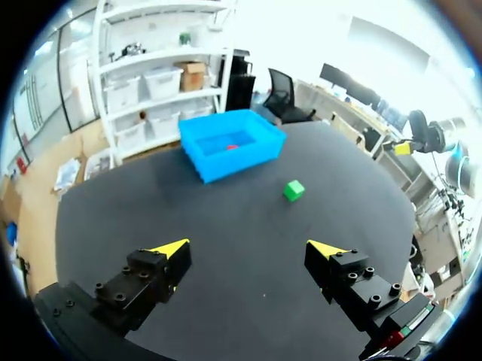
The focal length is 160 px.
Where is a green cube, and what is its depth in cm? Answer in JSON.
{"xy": [294, 189], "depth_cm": 32.5}
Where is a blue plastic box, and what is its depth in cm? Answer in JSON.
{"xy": [224, 143], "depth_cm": 43.2}
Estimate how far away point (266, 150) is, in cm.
37.7
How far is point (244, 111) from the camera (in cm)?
44.3
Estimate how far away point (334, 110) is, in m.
2.563
